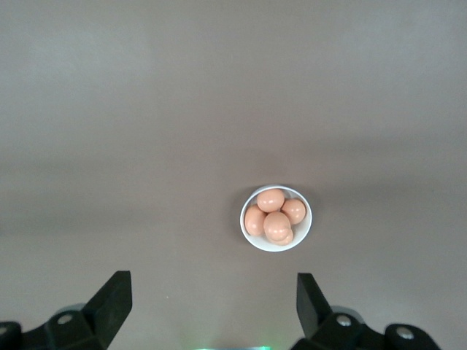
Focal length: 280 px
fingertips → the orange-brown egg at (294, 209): 12.6 in
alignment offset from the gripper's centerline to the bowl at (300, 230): right by 5.0 in; down by 2.7 in
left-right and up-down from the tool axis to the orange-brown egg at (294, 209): right by 4.4 in; down by 1.2 in
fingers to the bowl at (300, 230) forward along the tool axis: 12.3 in
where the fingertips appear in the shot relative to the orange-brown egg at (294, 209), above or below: below
